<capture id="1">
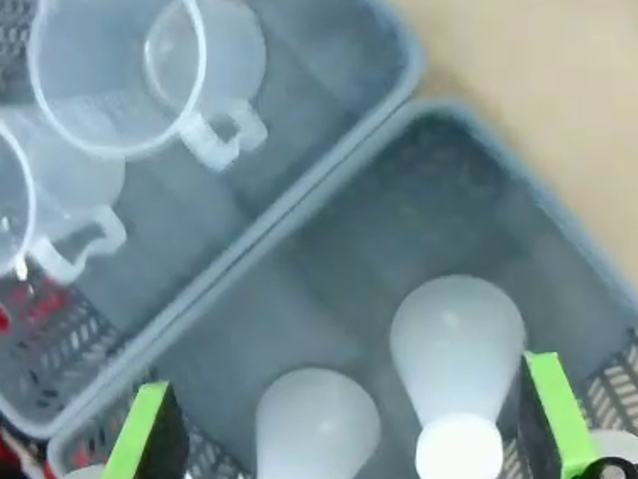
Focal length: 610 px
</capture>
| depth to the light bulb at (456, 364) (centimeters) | 29.8 |
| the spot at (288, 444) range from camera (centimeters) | 34.7 |
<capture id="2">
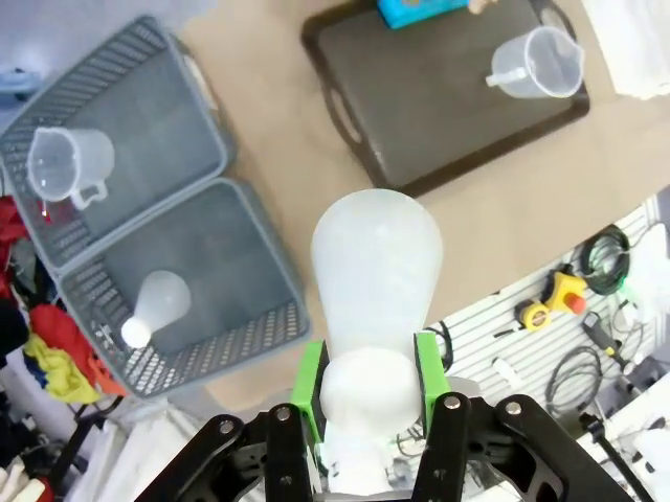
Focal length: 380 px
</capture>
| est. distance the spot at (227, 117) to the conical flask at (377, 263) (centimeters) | 41.4 |
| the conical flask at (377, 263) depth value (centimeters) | 17.7 |
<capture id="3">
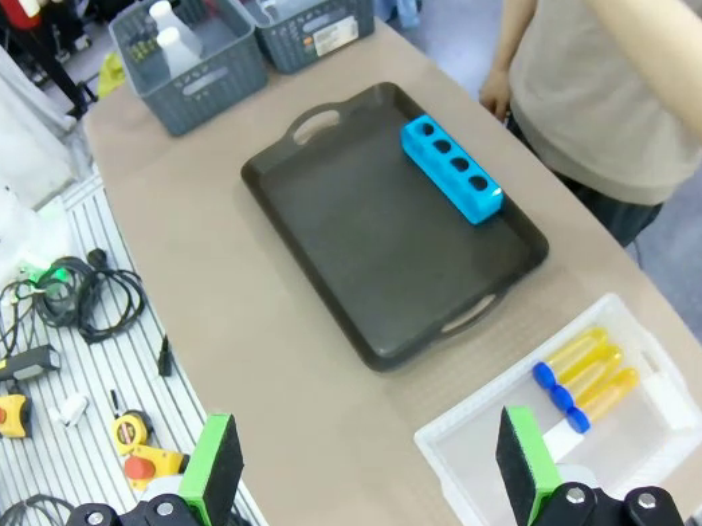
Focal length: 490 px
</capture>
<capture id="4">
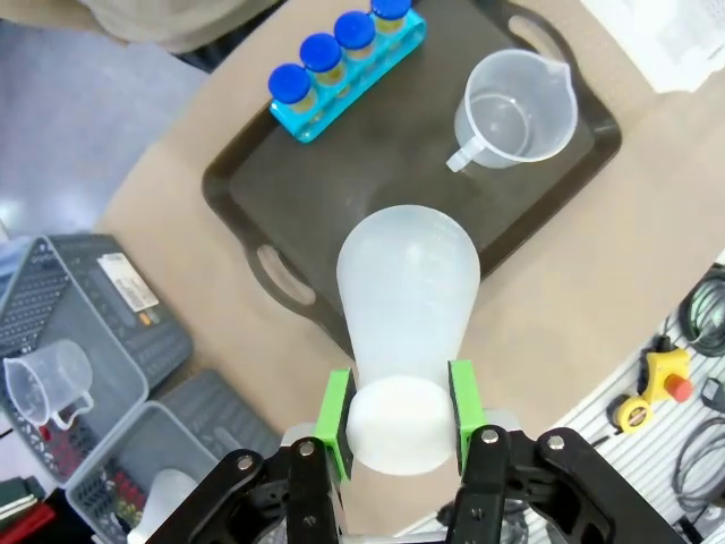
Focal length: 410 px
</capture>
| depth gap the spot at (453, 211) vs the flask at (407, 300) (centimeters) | 25.4 |
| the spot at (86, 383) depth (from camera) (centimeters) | 49.1 |
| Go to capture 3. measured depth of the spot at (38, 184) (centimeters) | 187.3 |
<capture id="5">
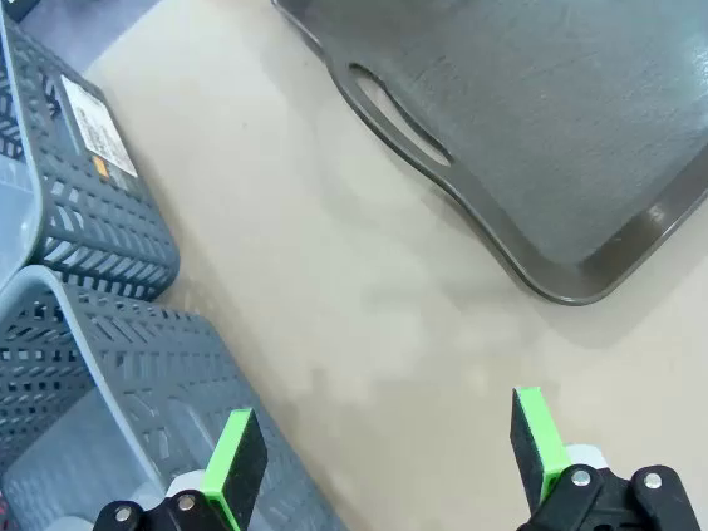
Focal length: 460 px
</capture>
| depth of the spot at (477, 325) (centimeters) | 23.7 |
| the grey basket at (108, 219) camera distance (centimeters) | 21.1 |
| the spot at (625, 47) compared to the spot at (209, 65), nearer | spot at (625, 47) |
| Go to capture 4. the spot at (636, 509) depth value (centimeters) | 6.6 |
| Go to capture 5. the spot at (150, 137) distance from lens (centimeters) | 29.8 |
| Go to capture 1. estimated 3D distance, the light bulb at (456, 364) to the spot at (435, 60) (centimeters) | 17.7 |
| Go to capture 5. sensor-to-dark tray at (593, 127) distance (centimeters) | 23.3 |
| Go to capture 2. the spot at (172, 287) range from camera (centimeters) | 52.6 |
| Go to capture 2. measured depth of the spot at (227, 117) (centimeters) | 49.6 |
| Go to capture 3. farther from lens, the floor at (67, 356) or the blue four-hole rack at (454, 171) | floor |
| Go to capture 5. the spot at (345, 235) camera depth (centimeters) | 25.9 |
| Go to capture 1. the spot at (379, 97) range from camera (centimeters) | 35.4 |
